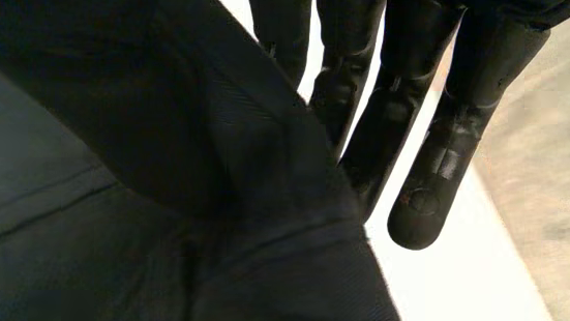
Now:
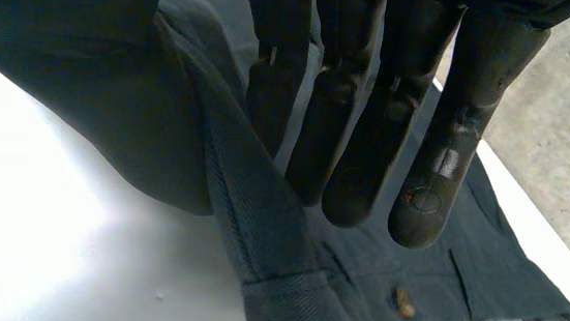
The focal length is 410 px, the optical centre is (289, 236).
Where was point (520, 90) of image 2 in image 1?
[506, 119]
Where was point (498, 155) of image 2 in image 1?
[479, 178]
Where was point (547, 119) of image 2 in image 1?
[526, 152]
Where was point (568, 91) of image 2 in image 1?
[549, 128]
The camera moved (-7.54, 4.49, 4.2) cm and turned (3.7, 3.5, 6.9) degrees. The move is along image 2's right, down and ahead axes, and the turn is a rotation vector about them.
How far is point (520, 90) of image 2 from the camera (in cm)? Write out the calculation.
Same point in image 1: (506, 119)
Lens distortion: small
Corrected for the turn = (506, 119) rotated by (-3.7, -3.5, -6.9) degrees = (458, 128)
Disparity in x = 458 - 520 = -62 px
Pixels from centre = 458 - 289 = 169 px
Depth = (focal length * move right - pixels from centre * move ahead) / disparity = (410 * (-7.54) - 169 * 4.2) / (-62) = (-3091.4 - 709.8) / (-62) = -3801.2 / (-62) = 61.3 cm
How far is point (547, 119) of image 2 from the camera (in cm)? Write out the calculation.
Same point in image 1: (526, 152)
Lens distortion: small
Corrected for the turn = (526, 152) rotated by (-3.7, -3.5, -6.9) degrees = (481, 156)
Disparity in x = 481 - 547 = -66 px
Pixels from centre = 481 - 289 = 192 px
Depth = (focal length * move right - pixels from centre * move ahead) / disparity = (410 * (-7.54) - 192 * 4.2) / (-66) = (-3091.4 - 806.4) / (-66) = -3897.8 / (-66) = 59.1 cm
